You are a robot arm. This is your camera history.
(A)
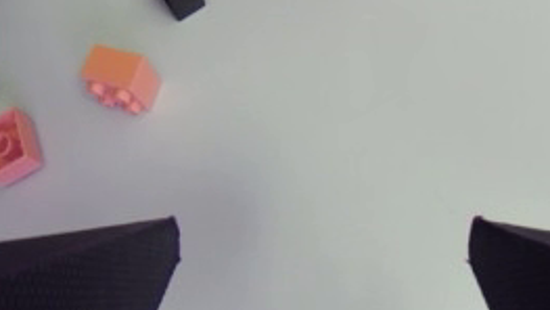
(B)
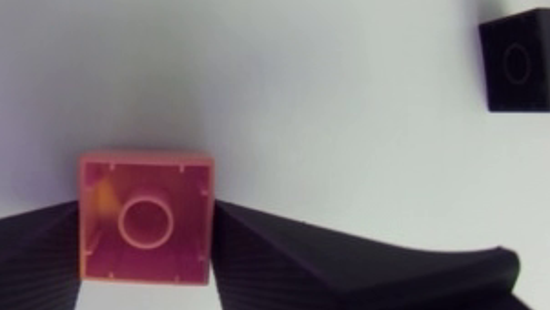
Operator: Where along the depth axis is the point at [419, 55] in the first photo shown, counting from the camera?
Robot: approximately 24.9 centimetres
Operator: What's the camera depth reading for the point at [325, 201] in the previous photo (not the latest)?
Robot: approximately 23.3 centimetres
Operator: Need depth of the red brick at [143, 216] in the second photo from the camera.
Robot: approximately 11.7 centimetres
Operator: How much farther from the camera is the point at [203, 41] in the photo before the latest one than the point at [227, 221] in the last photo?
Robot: 15.0 centimetres
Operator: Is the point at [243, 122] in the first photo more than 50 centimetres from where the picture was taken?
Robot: no
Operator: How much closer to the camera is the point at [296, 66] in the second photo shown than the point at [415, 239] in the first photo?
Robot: 10.5 centimetres
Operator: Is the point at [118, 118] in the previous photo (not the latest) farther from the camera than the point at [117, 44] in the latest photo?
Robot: yes
